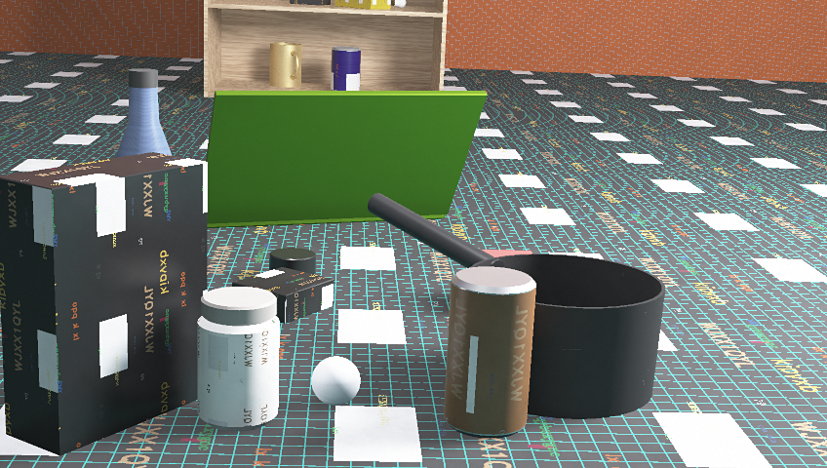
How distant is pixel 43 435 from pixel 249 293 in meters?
0.18

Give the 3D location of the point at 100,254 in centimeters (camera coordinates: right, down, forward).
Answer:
(-22.5, 1.5, 83.7)

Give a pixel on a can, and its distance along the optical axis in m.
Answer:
[489,351], 0.880 m

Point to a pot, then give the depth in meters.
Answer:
(570,340), 0.929 meters

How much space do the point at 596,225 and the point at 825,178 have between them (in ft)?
2.16

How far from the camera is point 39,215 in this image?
803mm

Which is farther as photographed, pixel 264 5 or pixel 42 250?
pixel 264 5

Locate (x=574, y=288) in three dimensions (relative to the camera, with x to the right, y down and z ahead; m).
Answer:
(0.151, 0.051, 1.087)

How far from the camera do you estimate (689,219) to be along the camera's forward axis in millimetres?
1700

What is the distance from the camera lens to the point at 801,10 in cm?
378.9

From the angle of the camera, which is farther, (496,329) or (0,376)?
(0,376)

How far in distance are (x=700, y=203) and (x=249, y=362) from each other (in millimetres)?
1114

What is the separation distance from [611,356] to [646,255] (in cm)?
56.4

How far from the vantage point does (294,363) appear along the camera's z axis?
1.04 m

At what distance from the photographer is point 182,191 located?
896mm

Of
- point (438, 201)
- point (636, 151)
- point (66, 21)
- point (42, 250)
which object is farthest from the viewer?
point (66, 21)

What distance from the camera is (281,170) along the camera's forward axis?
1486 mm

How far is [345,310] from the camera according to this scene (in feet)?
3.95

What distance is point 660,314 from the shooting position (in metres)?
0.98
